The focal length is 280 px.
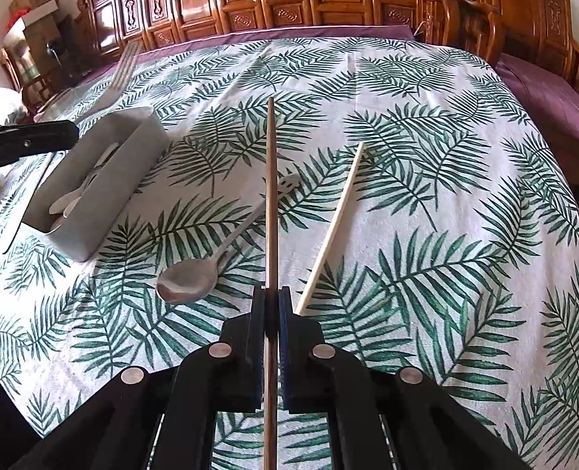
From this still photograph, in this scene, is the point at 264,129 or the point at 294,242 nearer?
the point at 294,242

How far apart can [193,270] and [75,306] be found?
0.444 ft

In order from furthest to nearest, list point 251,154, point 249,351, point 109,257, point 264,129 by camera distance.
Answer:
point 264,129
point 251,154
point 109,257
point 249,351

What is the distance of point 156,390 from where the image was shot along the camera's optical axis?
65 millimetres

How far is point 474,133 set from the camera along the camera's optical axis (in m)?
0.279

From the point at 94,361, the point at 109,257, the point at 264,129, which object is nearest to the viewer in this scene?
the point at 94,361

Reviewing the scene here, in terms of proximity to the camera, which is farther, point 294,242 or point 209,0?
point 209,0

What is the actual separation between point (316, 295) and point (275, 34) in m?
1.102

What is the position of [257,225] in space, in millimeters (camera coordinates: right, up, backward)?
(-27, 8, -238)

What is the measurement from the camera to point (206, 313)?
19.6cm

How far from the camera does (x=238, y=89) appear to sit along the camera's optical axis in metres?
0.398

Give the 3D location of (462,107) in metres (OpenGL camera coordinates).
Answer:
(0.250, 0.178, -0.314)

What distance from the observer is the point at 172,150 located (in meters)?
0.320

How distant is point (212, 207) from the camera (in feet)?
0.840

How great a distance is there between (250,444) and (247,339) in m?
0.111

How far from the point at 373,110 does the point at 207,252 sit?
10.31 inches

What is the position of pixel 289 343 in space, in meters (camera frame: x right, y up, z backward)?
(0.000, -0.035, -0.085)

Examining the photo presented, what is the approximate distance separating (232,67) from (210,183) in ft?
1.082

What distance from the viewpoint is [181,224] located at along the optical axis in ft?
0.819

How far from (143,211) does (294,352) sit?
0.248 metres

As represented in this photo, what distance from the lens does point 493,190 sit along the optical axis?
0.227 meters

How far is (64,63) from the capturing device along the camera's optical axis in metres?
1.098

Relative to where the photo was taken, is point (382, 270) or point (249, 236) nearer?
point (382, 270)
